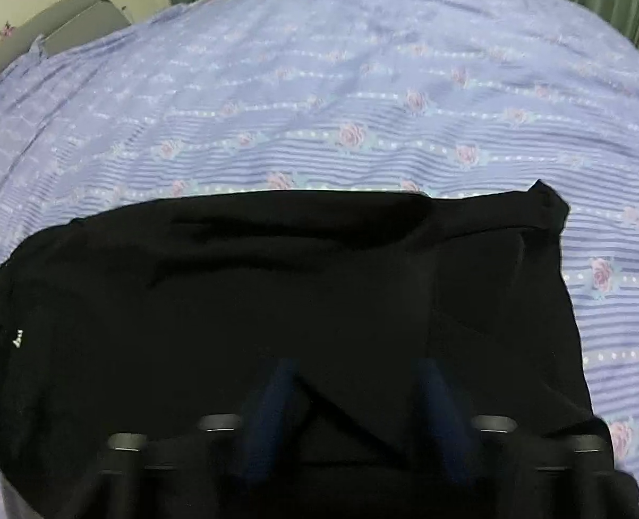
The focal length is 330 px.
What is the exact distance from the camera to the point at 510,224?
157 mm

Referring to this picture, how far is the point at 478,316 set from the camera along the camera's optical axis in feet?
0.464

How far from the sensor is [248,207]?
0.180 metres

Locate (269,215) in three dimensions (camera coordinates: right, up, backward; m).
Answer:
(-0.027, 0.024, -0.175)

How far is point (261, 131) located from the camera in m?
0.253

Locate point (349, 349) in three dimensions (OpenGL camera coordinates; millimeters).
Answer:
(13, -39, -137)

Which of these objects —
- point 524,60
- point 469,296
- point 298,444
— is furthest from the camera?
point 524,60

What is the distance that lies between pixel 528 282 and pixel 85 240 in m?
0.300

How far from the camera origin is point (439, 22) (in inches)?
13.79

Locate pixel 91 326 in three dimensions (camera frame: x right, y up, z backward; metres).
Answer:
(-0.151, -0.041, -0.173)

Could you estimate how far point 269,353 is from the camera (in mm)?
142

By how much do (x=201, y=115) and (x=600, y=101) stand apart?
0.424 m

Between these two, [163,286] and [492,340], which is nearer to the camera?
[492,340]

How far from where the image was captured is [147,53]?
1.741 feet

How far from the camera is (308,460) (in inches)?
4.61

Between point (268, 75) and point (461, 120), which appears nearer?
point (461, 120)

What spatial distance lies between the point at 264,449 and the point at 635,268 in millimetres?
230

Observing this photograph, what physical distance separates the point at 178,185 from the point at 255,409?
204 millimetres

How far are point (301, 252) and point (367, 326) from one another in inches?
2.07

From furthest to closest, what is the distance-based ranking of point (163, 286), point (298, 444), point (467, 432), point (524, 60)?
1. point (524, 60)
2. point (163, 286)
3. point (298, 444)
4. point (467, 432)

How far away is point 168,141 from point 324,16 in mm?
326

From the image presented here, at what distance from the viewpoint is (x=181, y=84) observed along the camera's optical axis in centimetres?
34.8

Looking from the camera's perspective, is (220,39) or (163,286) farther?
(220,39)
